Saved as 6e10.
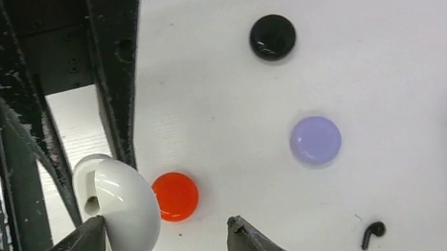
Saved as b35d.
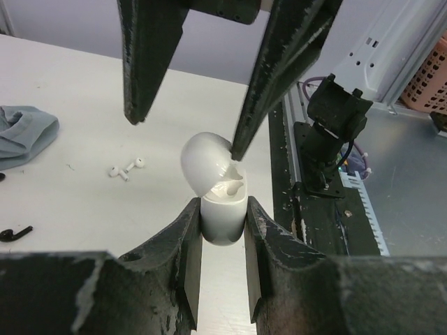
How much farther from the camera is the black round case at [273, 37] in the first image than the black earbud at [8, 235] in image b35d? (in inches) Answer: 3.3
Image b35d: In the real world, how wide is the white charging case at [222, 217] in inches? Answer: 0.9
